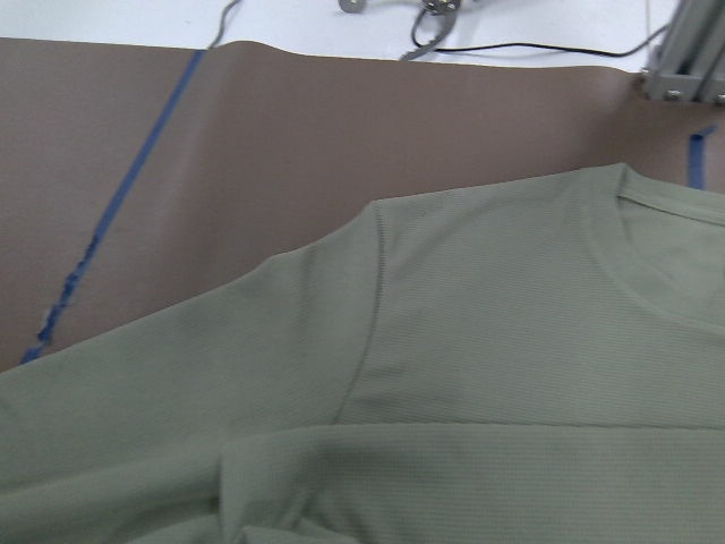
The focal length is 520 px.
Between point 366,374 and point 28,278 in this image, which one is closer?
point 366,374

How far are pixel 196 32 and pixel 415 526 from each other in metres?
0.625

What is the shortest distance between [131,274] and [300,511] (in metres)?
0.195

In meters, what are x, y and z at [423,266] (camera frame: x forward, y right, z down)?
(0.334, 0.038, -0.002)

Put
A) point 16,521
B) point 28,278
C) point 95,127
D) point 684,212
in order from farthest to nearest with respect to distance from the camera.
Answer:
point 95,127 > point 28,278 > point 684,212 > point 16,521

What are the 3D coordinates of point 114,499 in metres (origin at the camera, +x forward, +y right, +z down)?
(0.286, -0.136, 0.125)

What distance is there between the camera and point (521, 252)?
331mm

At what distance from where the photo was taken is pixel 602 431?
0.274 metres

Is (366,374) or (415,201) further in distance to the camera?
(415,201)

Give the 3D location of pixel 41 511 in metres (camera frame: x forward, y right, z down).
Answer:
(0.286, -0.177, 0.133)

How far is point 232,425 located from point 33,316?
0.166 meters

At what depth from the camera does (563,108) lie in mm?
385

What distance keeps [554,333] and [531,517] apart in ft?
0.328

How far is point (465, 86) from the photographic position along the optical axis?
40.7 centimetres

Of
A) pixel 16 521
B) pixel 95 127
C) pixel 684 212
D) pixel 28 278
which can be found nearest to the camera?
pixel 16 521

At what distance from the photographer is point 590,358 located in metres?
0.293

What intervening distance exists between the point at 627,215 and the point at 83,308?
1.184 ft

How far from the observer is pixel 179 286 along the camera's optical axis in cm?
34.9

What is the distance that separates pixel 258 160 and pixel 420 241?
14.3 centimetres

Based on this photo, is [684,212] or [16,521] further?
[684,212]

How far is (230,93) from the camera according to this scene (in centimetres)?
43.5

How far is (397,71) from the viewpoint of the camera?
1.394 feet

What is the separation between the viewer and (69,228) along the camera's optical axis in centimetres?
38.4
